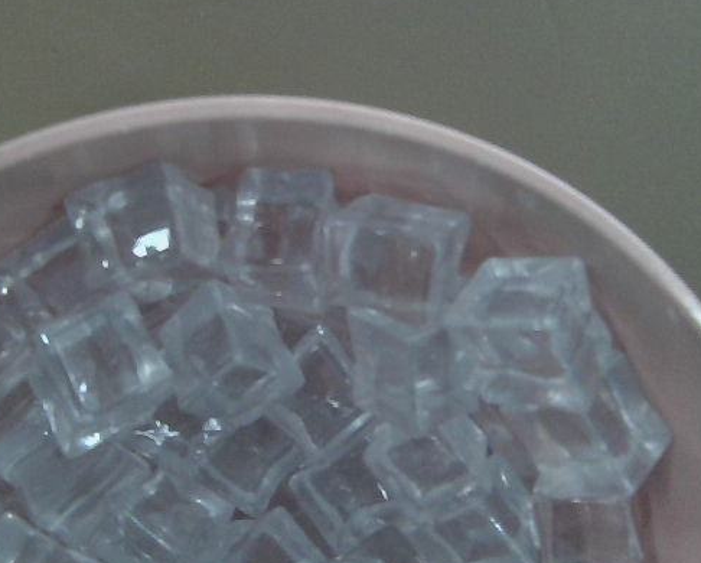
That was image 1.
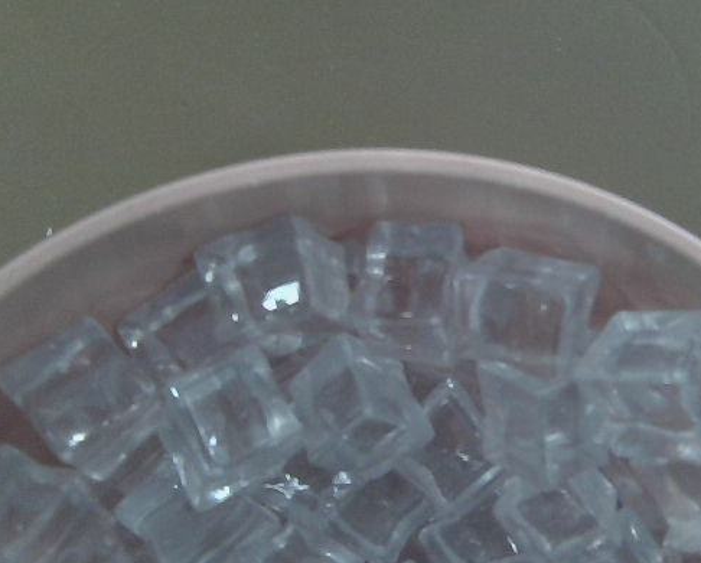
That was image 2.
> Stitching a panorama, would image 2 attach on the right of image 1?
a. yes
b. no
b
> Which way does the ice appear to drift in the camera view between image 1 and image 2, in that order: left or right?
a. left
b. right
b
